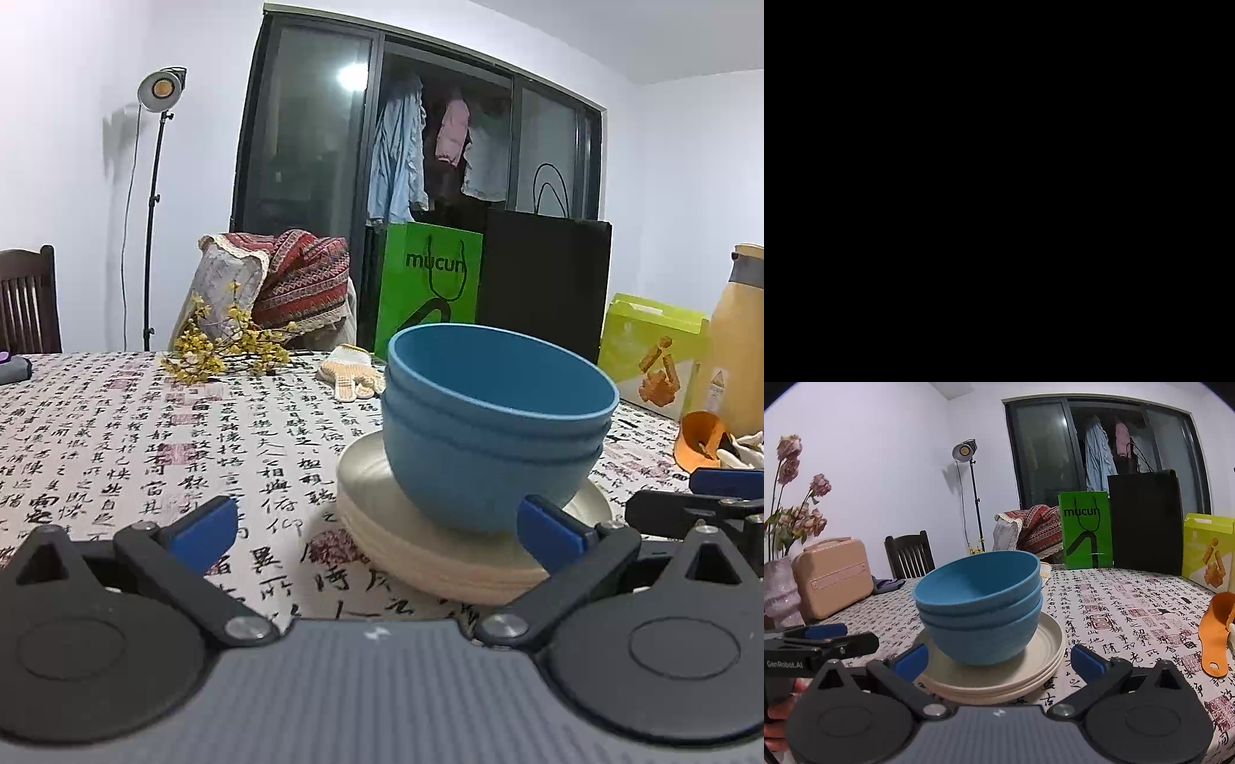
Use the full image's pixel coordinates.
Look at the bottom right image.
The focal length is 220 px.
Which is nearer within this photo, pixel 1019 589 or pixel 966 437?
pixel 1019 589

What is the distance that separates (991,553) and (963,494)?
186.7cm

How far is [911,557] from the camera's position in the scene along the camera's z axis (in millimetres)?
1310

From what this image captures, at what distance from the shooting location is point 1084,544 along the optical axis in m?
0.717

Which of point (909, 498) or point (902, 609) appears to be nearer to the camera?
point (902, 609)

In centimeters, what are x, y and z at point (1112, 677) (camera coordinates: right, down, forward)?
(4.3, 3.2, 7.2)

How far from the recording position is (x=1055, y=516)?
4.170ft

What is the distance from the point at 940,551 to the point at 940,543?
0.075 m

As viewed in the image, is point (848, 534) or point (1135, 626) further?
point (848, 534)

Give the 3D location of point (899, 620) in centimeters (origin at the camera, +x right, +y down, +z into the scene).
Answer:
(-24.9, 6.5, 50.0)

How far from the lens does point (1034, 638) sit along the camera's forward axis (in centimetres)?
31.1

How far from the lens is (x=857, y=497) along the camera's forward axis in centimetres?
86.9

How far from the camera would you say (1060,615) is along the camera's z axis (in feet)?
1.371

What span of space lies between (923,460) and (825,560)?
1.314m

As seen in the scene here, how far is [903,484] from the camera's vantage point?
4.071ft

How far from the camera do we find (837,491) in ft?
2.415

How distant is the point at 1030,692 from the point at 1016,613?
0.099 m
